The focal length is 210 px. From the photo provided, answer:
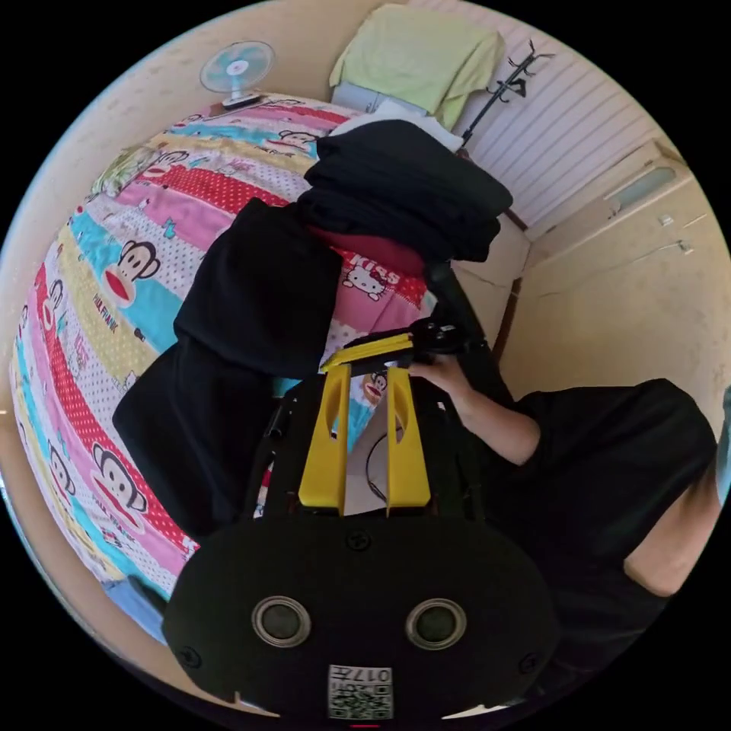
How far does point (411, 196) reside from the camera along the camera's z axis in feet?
1.026

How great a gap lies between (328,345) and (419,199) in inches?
12.80

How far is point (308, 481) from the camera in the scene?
6.6cm

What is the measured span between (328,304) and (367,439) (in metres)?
0.858

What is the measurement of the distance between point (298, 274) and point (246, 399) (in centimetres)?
23.7

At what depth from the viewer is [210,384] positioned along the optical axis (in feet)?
0.966

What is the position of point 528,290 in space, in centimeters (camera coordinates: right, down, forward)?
(117.8, -61.5, 126.6)

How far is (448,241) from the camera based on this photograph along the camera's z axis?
1.212 ft

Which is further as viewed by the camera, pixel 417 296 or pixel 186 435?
pixel 417 296

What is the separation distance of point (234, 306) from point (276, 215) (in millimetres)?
221

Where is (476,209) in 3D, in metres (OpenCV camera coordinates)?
(0.194, -0.299, 0.294)

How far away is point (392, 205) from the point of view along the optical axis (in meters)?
0.344

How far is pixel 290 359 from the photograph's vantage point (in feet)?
1.081

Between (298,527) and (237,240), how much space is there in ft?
1.444

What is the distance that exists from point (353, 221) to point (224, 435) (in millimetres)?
474

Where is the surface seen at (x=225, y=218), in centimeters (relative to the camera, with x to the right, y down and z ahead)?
(-36.0, -38.6, 38.0)

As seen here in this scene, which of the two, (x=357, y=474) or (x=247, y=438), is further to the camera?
(x=357, y=474)

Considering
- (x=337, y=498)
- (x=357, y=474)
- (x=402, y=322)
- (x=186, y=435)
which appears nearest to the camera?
(x=337, y=498)

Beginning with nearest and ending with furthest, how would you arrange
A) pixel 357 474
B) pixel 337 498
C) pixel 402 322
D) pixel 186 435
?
pixel 337 498, pixel 186 435, pixel 402 322, pixel 357 474

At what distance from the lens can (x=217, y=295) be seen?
285mm

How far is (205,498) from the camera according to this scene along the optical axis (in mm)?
287

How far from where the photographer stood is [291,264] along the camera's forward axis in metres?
0.349

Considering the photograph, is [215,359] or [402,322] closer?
[215,359]
